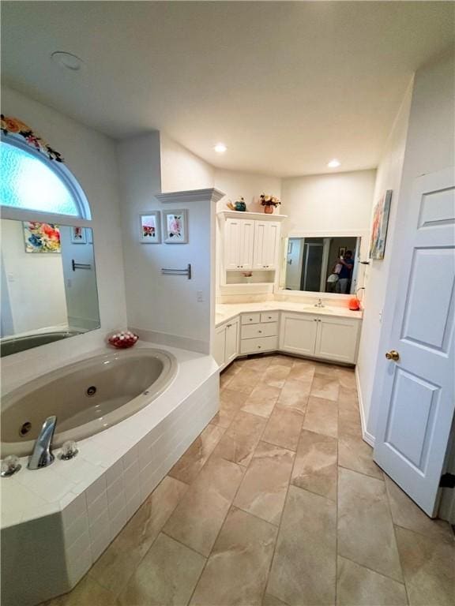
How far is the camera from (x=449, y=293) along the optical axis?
1.32 meters

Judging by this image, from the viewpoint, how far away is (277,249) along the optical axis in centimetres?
375

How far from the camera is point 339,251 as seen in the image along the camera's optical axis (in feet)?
11.8

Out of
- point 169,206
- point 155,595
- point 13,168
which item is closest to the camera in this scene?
point 155,595

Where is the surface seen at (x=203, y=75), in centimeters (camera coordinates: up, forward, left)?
(152, 159, 16)

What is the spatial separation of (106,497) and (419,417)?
1.90m

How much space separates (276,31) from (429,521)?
2.95 m

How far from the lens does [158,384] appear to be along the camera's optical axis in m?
1.97

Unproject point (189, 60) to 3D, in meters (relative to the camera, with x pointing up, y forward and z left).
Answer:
(1.50, 1.47, 0.23)

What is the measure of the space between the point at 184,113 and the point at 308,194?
7.63ft

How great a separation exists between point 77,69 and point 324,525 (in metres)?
3.26

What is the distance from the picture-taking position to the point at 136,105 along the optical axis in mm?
1925

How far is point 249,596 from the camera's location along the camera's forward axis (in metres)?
1.12

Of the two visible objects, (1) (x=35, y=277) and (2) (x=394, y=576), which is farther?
(1) (x=35, y=277)

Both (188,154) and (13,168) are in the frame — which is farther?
(188,154)

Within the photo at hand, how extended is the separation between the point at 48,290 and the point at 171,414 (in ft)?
5.16

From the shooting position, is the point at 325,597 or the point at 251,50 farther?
the point at 251,50

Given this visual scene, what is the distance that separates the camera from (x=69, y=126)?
84.6 inches

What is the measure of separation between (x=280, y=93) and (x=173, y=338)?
241 centimetres

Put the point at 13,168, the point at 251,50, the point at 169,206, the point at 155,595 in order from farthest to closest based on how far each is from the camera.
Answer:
the point at 169,206 → the point at 13,168 → the point at 251,50 → the point at 155,595

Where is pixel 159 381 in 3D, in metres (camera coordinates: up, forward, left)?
(-0.66, 2.02, 0.57)

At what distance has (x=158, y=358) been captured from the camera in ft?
8.04

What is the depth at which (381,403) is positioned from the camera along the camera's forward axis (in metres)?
1.76
